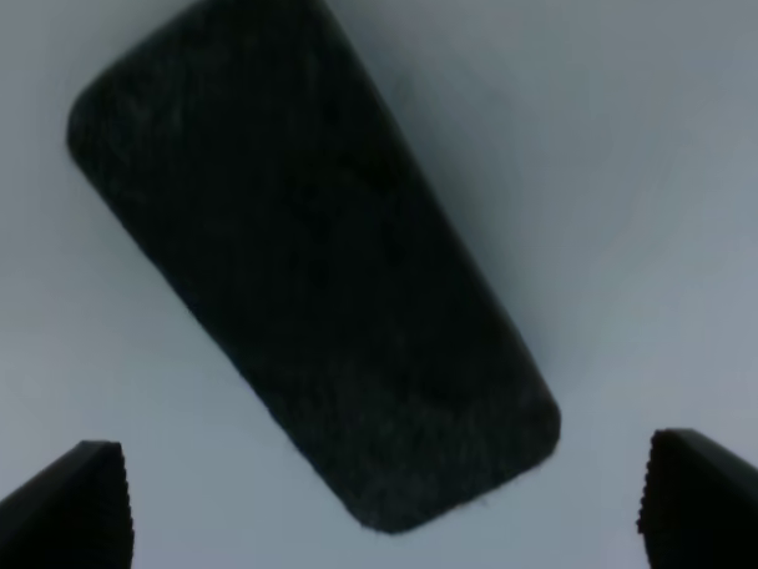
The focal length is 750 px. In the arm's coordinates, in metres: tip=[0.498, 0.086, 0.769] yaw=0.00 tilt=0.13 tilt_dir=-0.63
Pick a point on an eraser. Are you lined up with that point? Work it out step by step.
Eraser: at (313, 246)
Where the gripper would land: (370, 364)
Offset right in the picture ~ -0.010 m
Offset up in the picture ~ 0.025 m
Picture right, in the arm's axes = (cos(yaw), sin(yaw)) = (cos(0.00), sin(0.00)) = (1.000, 0.000)
Picture up, in the arm's axes = (-sin(yaw), cos(yaw)) = (0.000, 1.000)
Move = offset right * picture right + offset up * picture up = -0.010 * (1.000, 0.000) + 0.025 * (0.000, 1.000) = (-0.010, 0.025) m
New position = tip + move = (0.498, 0.086) + (-0.010, 0.025) = (0.488, 0.111) m
Distance to move = sqrt((-0.010)**2 + 0.025**2) = 0.027 m
Lined up (within 0.02 m)? 0.027 >= 0.02, so no
